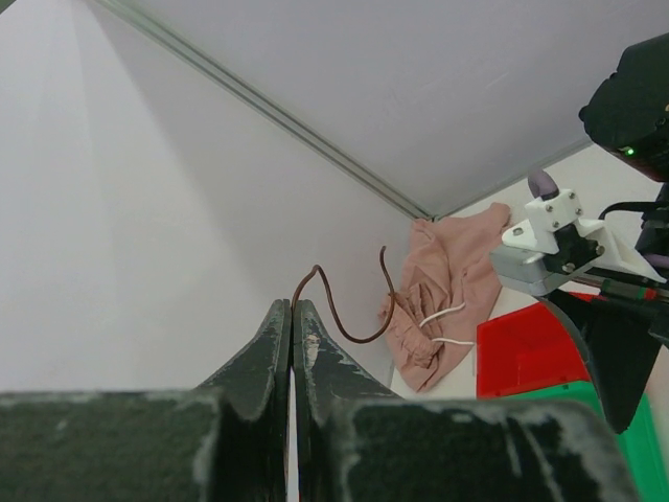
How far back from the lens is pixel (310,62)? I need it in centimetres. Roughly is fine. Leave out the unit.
89
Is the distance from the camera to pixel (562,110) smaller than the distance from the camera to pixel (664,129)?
no
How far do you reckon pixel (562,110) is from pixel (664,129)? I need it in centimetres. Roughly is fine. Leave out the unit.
69
